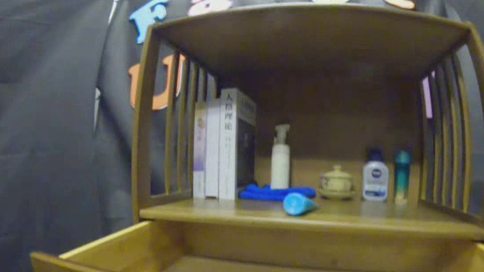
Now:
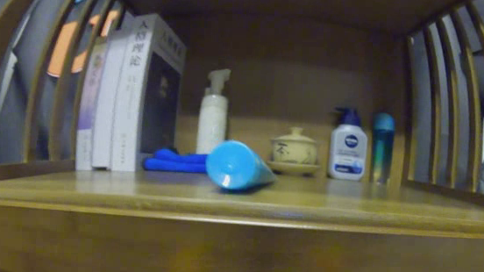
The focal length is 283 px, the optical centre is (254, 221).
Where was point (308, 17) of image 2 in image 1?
[342, 74]
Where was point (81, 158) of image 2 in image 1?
[197, 190]
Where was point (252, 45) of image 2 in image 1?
[304, 101]
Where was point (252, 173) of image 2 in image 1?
[305, 206]
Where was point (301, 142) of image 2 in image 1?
[339, 178]
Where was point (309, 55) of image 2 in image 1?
[345, 107]
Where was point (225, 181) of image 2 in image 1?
[291, 210]
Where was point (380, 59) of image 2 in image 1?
[399, 104]
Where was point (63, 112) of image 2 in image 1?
[182, 159]
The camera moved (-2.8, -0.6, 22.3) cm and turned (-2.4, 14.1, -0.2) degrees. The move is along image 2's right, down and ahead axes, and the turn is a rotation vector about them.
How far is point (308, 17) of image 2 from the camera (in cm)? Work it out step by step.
In image 1: (342, 74)
Lens distortion: too large to triangulate
Estimated depth: about 38.6 cm
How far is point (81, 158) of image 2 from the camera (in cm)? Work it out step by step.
In image 1: (197, 190)
Lens distortion: too large to triangulate
Estimated depth: about 32.8 cm
